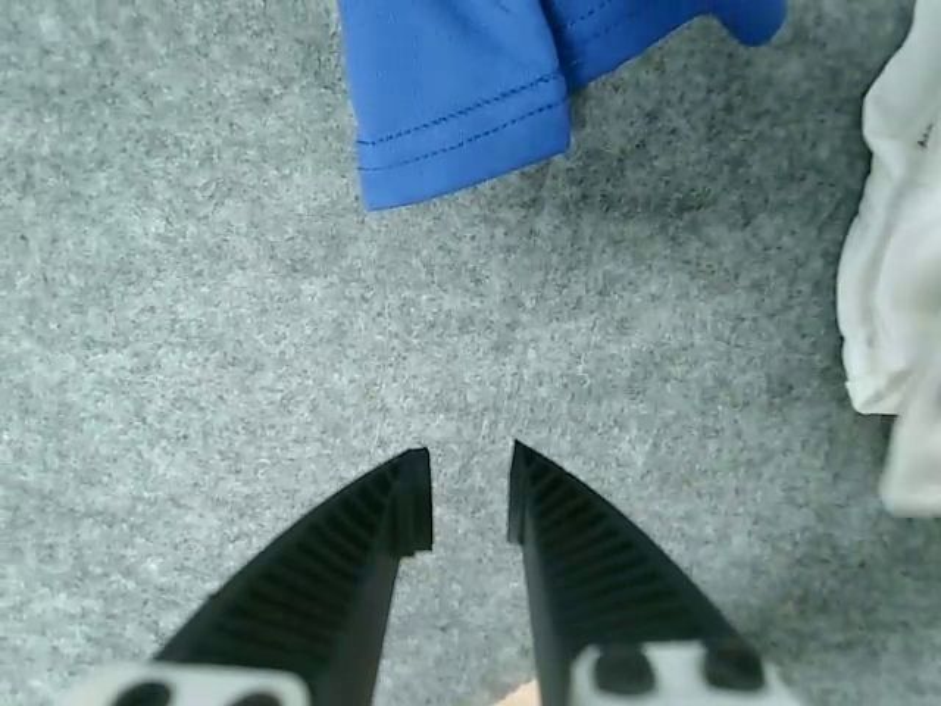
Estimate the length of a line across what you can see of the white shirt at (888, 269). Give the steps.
Real size ~ 13.5 cm
Edges: (888, 62), (888, 511)
Size in the image = 511 - 62 = 449 px
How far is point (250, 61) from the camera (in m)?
0.177
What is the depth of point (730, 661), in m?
0.071
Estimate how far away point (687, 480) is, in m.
0.211
